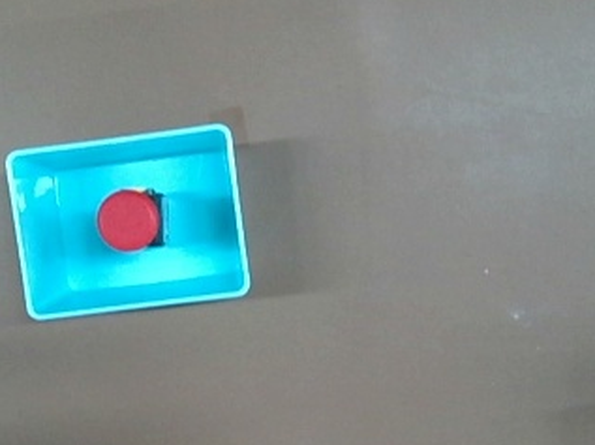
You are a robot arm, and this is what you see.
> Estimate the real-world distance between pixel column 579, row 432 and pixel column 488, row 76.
Approximately 26.6 cm
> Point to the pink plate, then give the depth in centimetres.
No pink plate in view, so I can't say.
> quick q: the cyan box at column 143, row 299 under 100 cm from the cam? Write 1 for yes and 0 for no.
1
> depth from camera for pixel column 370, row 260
Approximately 53.0 cm
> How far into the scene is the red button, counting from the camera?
Approximately 44.5 cm
